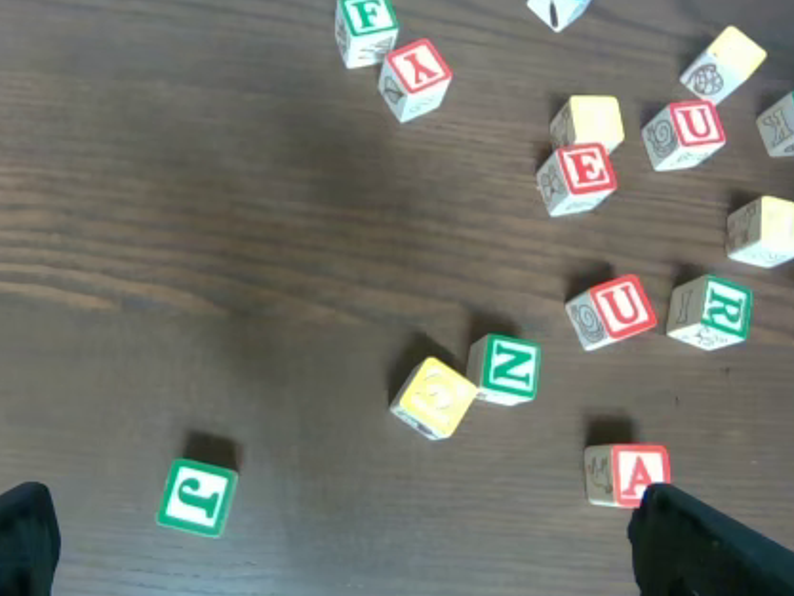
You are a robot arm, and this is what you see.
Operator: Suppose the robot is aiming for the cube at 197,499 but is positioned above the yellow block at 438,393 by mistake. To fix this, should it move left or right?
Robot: Left.
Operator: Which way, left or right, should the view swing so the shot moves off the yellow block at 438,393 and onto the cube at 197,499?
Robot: Left.
